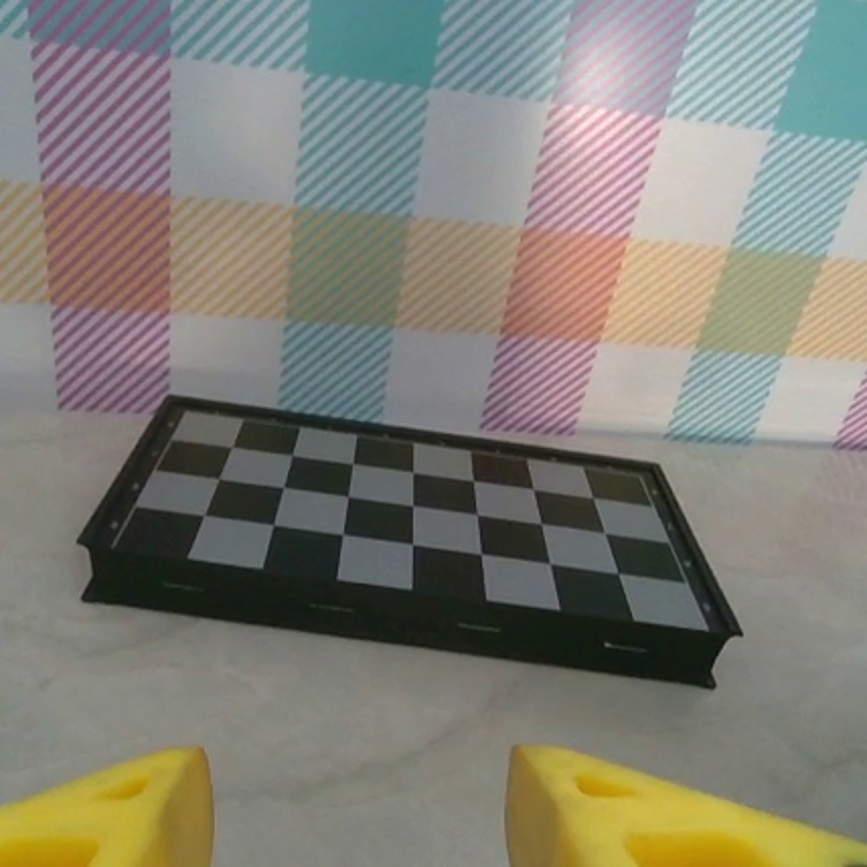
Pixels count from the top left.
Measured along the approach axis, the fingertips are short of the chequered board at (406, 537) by 13.1 inches.
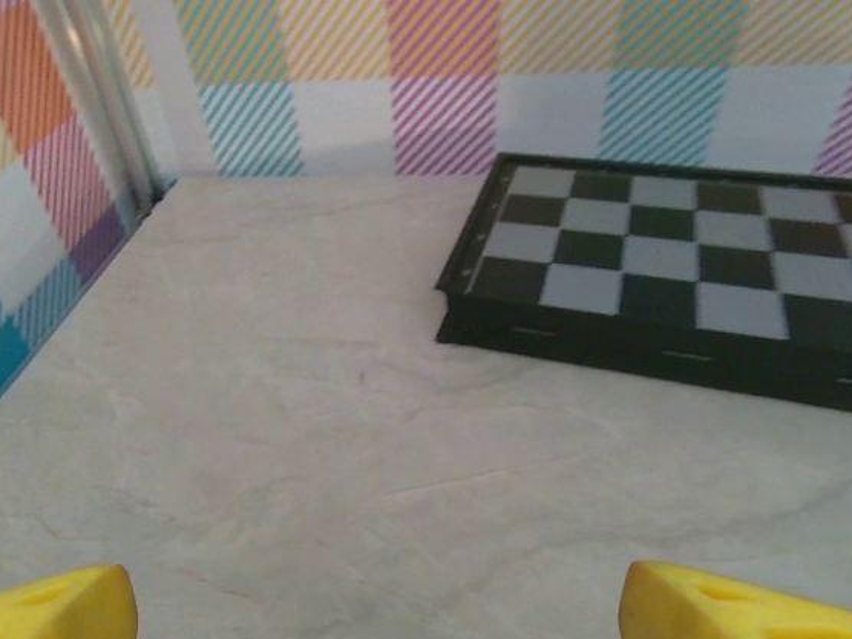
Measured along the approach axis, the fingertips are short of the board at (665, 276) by 10.1 inches.
